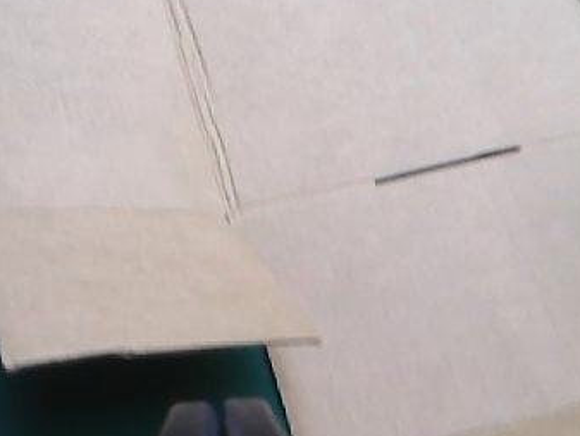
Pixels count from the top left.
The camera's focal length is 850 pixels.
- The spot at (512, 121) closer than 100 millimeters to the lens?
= no
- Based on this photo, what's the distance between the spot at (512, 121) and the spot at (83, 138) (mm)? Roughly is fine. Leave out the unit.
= 171
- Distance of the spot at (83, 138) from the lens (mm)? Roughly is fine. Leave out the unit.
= 341
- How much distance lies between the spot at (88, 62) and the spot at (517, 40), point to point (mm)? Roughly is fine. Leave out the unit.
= 181
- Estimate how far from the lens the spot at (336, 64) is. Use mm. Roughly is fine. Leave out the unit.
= 365
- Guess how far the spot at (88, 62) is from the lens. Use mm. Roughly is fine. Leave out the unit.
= 361
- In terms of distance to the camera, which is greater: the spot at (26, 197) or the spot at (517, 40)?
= spot at (517, 40)
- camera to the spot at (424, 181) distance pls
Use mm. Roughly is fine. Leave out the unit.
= 332
